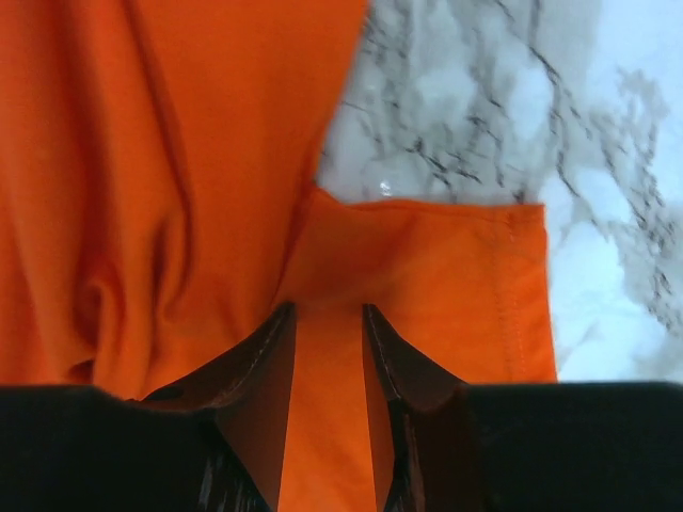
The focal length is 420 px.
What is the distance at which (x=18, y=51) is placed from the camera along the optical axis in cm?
10.6

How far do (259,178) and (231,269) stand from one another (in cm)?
3.2

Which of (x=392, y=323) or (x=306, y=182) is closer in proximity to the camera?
(x=306, y=182)

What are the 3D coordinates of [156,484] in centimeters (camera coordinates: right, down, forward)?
(-2.2, 2.6, 4.8)

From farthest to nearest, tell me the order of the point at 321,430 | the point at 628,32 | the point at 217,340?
the point at 321,430
the point at 217,340
the point at 628,32

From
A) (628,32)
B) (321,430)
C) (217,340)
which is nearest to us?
(628,32)

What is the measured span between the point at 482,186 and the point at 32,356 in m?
0.164

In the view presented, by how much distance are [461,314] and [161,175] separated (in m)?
0.112

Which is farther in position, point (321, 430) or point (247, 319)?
point (321, 430)

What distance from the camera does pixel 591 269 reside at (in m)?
0.154

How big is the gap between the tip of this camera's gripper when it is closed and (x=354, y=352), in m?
0.021

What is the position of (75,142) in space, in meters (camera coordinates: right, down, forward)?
(-0.077, -0.033, 0.119)

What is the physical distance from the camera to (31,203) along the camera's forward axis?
0.392ft

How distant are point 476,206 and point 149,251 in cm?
10.7

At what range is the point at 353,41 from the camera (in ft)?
0.373

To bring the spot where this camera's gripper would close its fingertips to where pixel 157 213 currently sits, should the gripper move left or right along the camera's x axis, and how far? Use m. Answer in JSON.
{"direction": "left", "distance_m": 0.052}

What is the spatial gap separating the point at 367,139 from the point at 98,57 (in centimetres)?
7.6

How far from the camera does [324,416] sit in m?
0.169

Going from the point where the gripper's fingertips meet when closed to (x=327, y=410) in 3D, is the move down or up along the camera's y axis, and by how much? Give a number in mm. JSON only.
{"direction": "down", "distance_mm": 41}

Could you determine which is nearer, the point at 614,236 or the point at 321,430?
the point at 614,236

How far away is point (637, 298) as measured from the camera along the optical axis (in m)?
0.162

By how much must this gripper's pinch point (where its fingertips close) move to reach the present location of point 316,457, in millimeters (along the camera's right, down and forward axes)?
(-6, 64, 27)

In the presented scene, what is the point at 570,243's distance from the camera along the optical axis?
149mm

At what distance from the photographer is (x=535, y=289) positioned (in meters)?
0.155

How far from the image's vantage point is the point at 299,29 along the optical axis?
0.111 metres

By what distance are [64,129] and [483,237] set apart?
0.436 feet

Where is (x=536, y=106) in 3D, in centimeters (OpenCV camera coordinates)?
(5.8, -4.6, 12.5)
